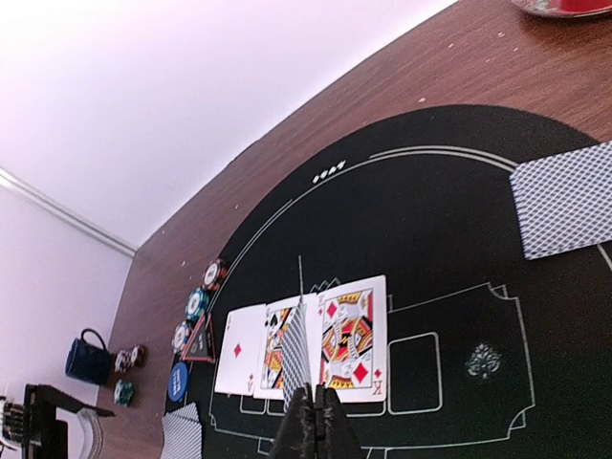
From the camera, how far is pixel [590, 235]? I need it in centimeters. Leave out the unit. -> 12.7
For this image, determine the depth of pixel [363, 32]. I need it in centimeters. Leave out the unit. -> 39.3
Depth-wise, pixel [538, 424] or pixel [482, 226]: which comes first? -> pixel [538, 424]
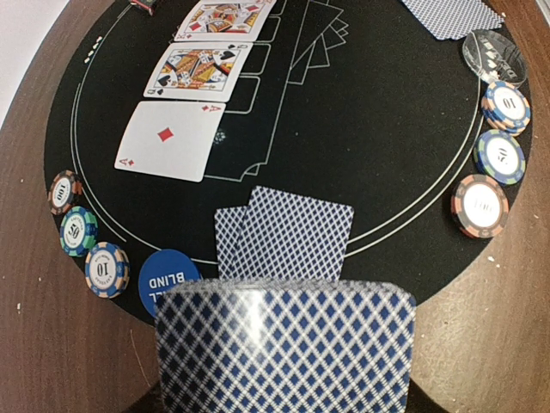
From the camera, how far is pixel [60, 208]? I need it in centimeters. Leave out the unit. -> 19.7
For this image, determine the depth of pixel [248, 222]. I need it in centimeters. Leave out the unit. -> 17.2
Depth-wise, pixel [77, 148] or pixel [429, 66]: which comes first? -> pixel [429, 66]
